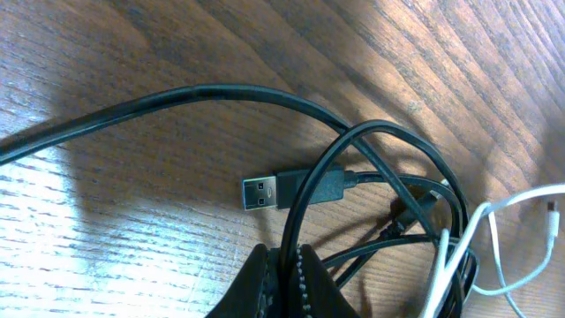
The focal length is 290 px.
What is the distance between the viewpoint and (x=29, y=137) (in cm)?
7.7

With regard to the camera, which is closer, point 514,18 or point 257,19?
point 257,19

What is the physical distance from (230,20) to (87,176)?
65 millimetres

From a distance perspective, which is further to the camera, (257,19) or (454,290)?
(454,290)

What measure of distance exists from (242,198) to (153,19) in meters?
0.064

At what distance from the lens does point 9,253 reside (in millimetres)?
82

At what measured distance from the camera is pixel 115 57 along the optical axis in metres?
0.080

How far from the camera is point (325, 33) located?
0.341 feet

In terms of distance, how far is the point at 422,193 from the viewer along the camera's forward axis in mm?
149

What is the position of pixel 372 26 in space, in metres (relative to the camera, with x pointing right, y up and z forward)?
(0.034, 0.052, 0.111)

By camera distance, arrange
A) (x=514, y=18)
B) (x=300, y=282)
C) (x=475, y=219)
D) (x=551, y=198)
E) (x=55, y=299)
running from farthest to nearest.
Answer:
(x=551, y=198), (x=475, y=219), (x=514, y=18), (x=55, y=299), (x=300, y=282)

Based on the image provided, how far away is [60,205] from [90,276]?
0.027 m

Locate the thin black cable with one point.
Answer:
(264, 93)

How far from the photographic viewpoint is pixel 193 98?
3.60 inches

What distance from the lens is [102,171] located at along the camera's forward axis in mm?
86

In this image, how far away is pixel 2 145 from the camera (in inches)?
2.96

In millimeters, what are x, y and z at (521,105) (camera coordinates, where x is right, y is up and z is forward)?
(137, 31, 164)
